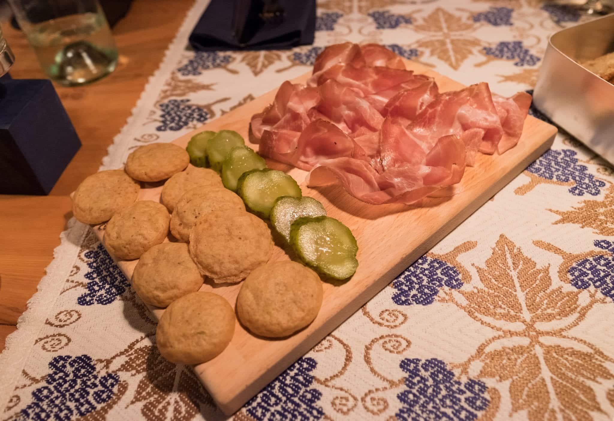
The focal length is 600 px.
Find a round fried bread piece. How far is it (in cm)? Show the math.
Pixel: (279, 299)
Opposite edges: (239, 316), (321, 281)
Size in the image = sqrt((321 - 239)**2 + (316 - 281)**2) = 89 px
Actual size ~ 5.3 cm
Depth = focal length * actual size / size in the image = 600 * 5.3 / 89 = 35.7 cm
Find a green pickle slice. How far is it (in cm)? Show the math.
Pixel: (325, 245)
Opposite edges: (293, 222), (355, 269)
Size in the image = sqrt((355 - 293)**2 + (269 - 222)**2) = 78 px
Actual size ~ 5.0 cm
Depth = focal length * actual size / size in the image = 600 * 5.0 / 78 = 38.5 cm
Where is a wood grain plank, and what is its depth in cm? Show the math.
Pixel: (374, 253)
Opposite edges: (198, 367), (540, 121)
Size in the image = sqrt((540 - 198)**2 + (367 - 121)**2) = 421 px
Actual size ~ 28.5 cm
Depth = focal length * actual size / size in the image = 600 * 28.5 / 421 = 40.6 cm
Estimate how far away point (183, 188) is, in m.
0.431
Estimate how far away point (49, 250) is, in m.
0.453
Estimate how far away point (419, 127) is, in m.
0.464
